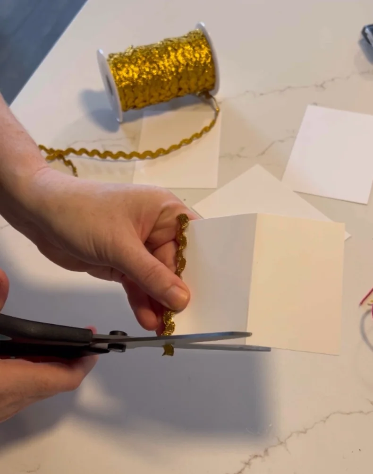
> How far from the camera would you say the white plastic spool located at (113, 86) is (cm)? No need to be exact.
It's about 57 centimeters away.
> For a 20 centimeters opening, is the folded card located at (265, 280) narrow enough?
yes
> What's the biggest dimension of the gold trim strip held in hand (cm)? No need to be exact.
Best guess, 10 centimeters.
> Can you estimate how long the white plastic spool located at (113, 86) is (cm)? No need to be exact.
It's about 10 centimeters long.
